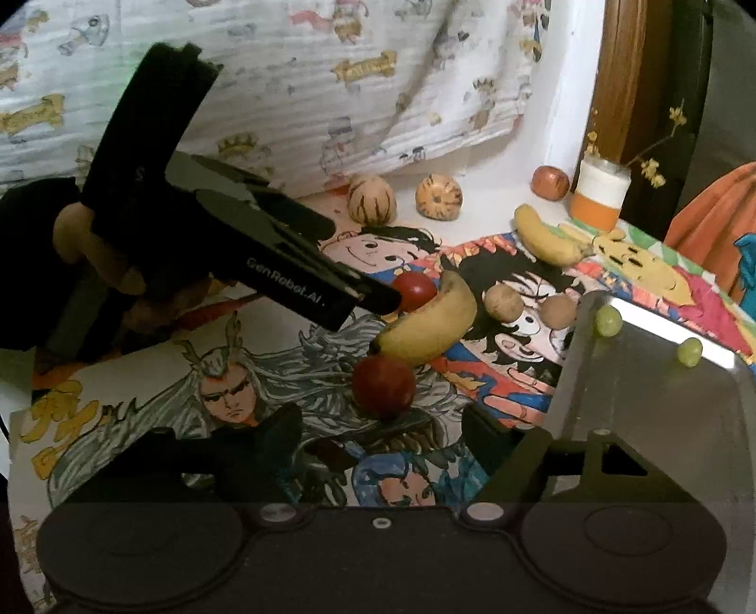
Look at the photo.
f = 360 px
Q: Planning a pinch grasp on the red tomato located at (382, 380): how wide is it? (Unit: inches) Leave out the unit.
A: 1.2
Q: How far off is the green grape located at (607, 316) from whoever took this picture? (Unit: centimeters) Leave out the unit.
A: 23.8
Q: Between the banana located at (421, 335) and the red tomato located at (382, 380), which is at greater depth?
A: banana
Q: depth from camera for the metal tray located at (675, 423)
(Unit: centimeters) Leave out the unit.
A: 17.2
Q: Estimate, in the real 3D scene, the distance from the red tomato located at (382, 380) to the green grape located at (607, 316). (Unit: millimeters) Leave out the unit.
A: 196
